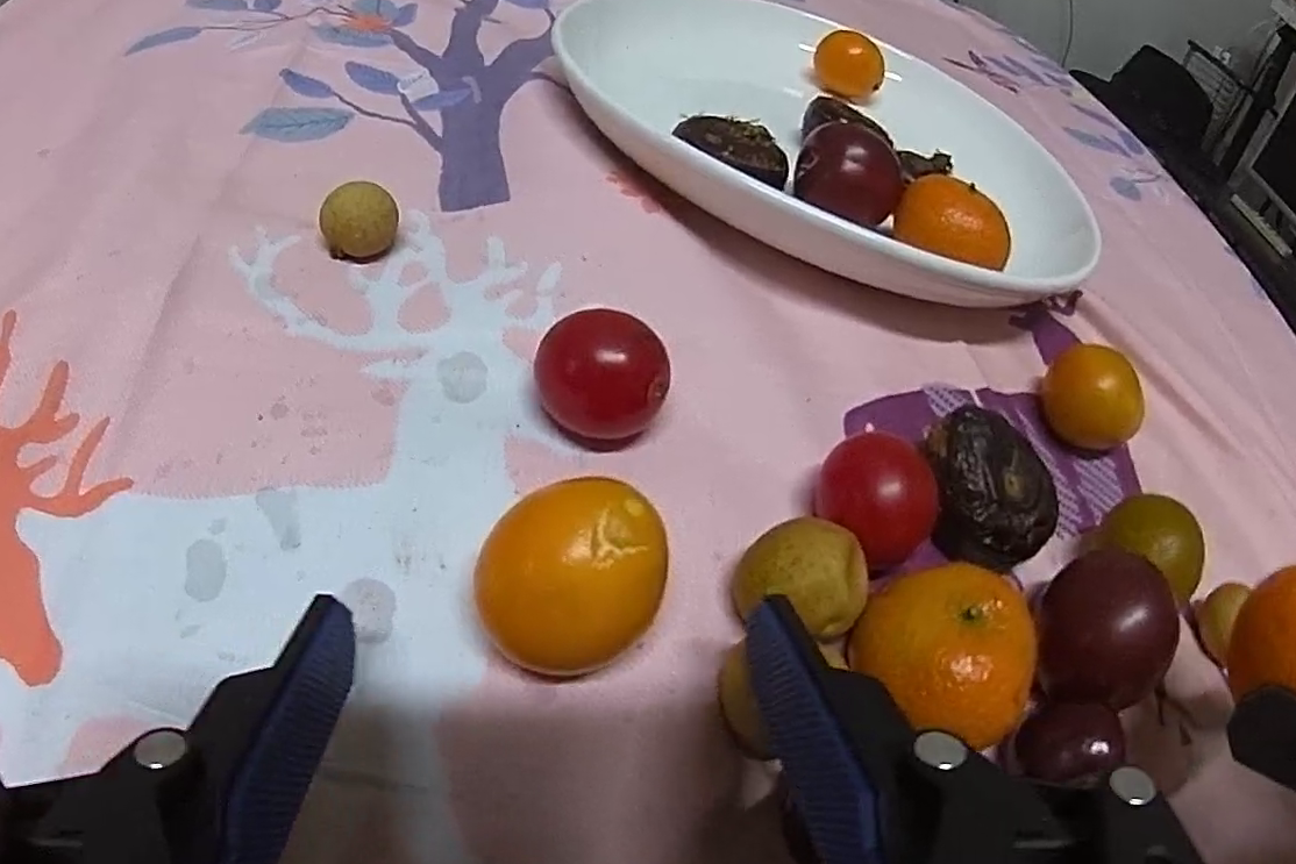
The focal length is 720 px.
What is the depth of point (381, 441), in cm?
16.4
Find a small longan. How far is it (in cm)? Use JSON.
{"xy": [360, 221], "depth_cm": 19.7}
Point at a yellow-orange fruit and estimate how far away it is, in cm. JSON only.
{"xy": [571, 573], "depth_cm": 11.8}
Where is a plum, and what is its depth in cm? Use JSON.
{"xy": [848, 173], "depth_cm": 21.2}
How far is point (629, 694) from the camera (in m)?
0.134
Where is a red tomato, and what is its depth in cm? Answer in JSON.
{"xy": [603, 372], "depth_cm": 15.8}
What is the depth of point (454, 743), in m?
0.124
